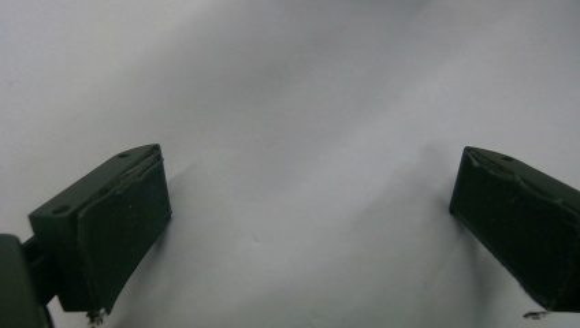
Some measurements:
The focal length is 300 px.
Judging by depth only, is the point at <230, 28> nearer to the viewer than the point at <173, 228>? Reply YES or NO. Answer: NO
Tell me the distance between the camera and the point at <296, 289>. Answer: about 3 in
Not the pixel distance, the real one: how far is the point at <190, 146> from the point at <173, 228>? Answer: about 1 in
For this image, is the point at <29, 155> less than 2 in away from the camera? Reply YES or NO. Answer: NO
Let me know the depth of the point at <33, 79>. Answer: about 5 in
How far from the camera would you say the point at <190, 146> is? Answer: about 4 in
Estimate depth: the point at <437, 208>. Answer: about 4 in
